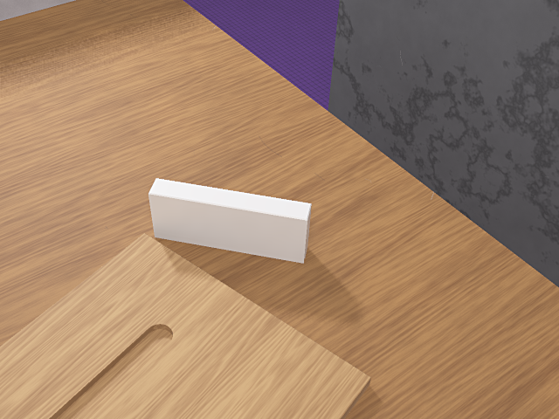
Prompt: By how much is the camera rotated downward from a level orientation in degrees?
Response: 45°

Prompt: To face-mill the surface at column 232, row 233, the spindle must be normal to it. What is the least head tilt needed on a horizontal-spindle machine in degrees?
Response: 0°

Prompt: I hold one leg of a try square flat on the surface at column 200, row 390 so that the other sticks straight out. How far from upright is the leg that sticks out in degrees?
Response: 0°

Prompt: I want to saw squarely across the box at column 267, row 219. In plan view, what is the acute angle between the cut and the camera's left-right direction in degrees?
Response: 80°

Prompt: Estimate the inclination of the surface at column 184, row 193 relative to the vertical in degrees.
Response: 90°

